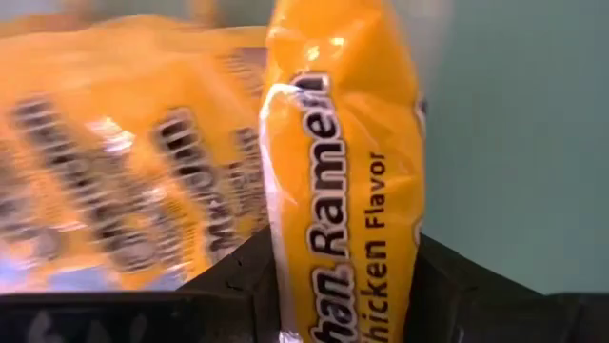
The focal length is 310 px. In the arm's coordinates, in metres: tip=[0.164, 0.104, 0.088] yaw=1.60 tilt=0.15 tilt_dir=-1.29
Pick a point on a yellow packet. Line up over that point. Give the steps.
Yellow packet: pixel (341, 138)
Spot straight below the gripper: (335, 228)
Error right in the picture ≈ 0.002 m
Error up in the picture ≈ 0.042 m
Picture right, in the arm's axes = (cos(yaw), sin(yaw)) = (cos(1.60), sin(1.60)) = (-0.029, 1.000)
Picture up, in the arm's axes = (-sin(yaw), cos(yaw)) = (-1.000, -0.029)
Move = error right * picture right + error up * picture up = 0.002 * (-0.029, 1.000) + 0.042 * (-1.000, -0.029) = (-0.042, 0.001) m
Target = tip + move = (0.164, 0.104) + (-0.042, 0.001) = (0.122, 0.105) m
Length of the move = sqrt((-0.042)^2 + 0.001^2) = 0.042 m
Already lined up (within 0.02 m)? 0.042 >= 0.02, so no
